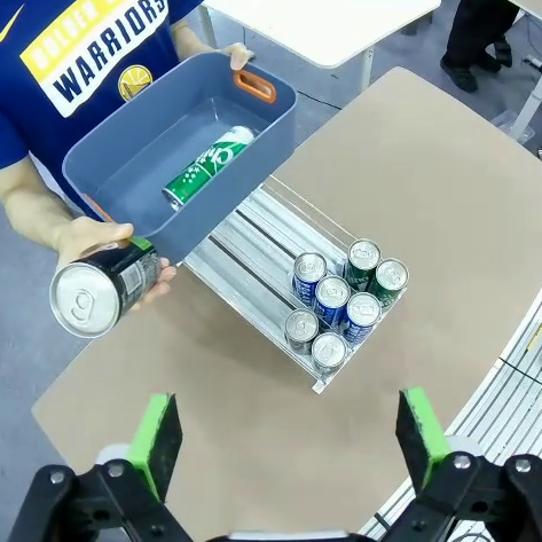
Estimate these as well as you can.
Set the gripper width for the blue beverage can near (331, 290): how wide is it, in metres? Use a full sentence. The breadth of the blue beverage can near (331, 290) is about 0.046 m.
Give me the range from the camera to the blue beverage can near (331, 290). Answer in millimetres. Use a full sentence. The camera sees the blue beverage can near (331, 290) at a depth of 610 mm.
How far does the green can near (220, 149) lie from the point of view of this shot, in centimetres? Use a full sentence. The camera is separated from the green can near (220, 149) by 56.2 cm.
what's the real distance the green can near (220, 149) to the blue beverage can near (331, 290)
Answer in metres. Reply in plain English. Straight-line distance, the green can near (220, 149) to the blue beverage can near (331, 290): 0.261 m.
